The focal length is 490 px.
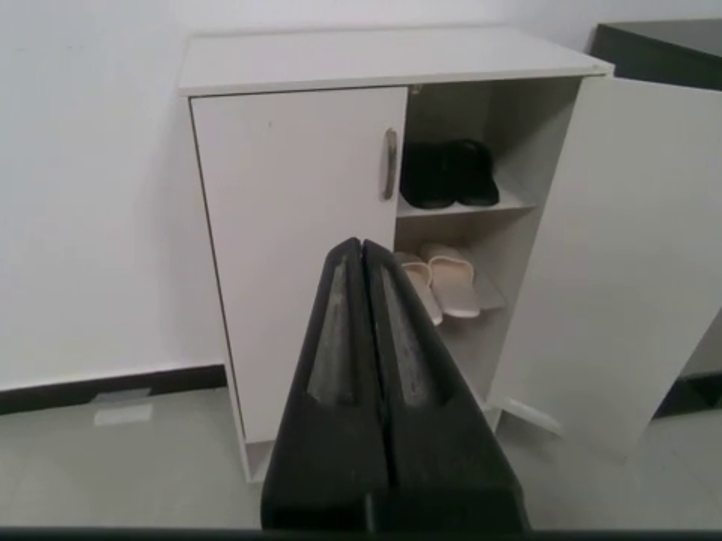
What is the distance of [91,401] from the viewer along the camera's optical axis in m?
1.028

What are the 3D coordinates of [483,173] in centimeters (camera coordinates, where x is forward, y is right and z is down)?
(77.9, 18.8, -15.1)

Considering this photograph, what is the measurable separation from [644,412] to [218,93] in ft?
2.503

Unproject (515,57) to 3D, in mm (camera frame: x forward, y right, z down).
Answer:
(622, 189, -263)

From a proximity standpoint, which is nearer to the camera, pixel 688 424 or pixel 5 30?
pixel 5 30

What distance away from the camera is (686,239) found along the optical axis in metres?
0.645

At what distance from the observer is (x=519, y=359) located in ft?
2.828

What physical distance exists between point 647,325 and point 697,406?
2.040ft

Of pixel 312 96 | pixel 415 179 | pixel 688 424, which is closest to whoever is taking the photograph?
pixel 312 96

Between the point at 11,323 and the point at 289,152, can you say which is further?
the point at 11,323

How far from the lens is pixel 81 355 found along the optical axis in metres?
0.966

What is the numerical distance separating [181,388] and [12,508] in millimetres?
374

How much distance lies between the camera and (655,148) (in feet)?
2.022

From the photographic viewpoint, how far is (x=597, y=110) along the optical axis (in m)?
0.629

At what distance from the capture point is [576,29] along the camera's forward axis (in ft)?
2.735

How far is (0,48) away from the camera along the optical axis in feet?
2.061

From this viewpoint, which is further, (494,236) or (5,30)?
(494,236)

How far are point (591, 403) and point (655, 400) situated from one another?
94mm

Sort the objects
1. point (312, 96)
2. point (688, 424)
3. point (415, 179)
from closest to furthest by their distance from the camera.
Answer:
point (312, 96)
point (415, 179)
point (688, 424)

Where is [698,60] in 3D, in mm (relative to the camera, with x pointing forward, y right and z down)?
(668, 435, -272)

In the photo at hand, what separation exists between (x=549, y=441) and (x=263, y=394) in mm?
635

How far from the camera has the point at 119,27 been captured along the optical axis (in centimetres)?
65.5

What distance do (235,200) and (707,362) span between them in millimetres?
1044
